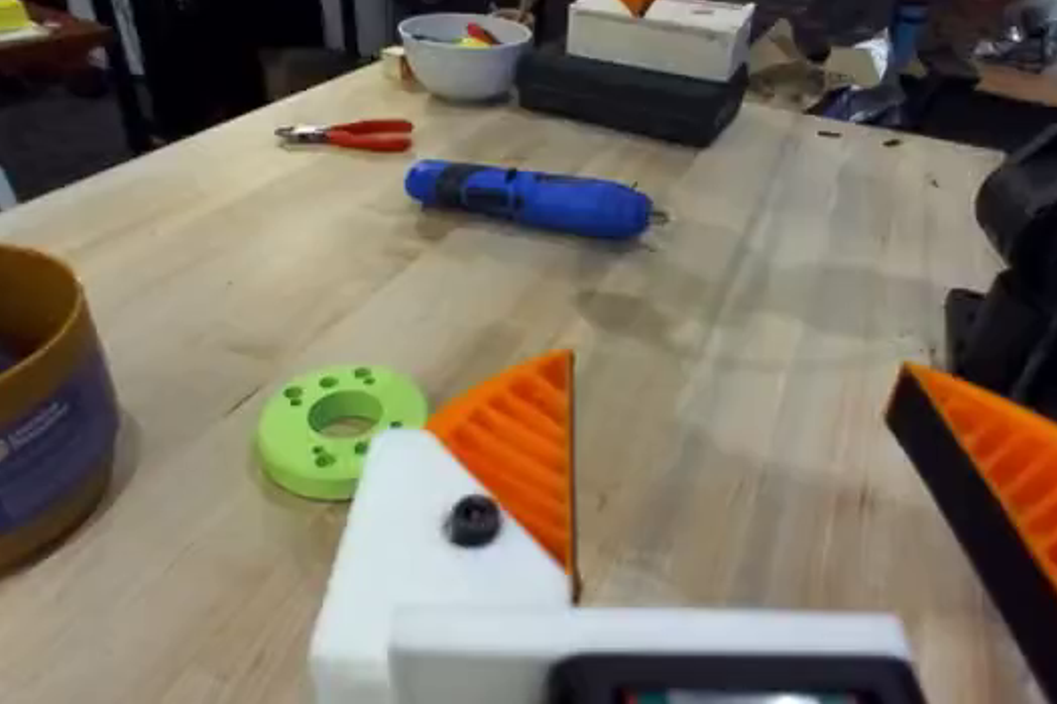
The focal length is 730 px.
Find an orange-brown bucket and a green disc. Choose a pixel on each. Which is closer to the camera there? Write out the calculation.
Orange-brown bucket: pixel (11, 414), depth ≈ 28.2 cm
Green disc: pixel (341, 426), depth ≈ 40.2 cm
Compare the depths: 28.2 < 40.2
Closer: orange-brown bucket
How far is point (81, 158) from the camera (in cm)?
281.5
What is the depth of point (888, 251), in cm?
62.6
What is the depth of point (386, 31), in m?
2.866
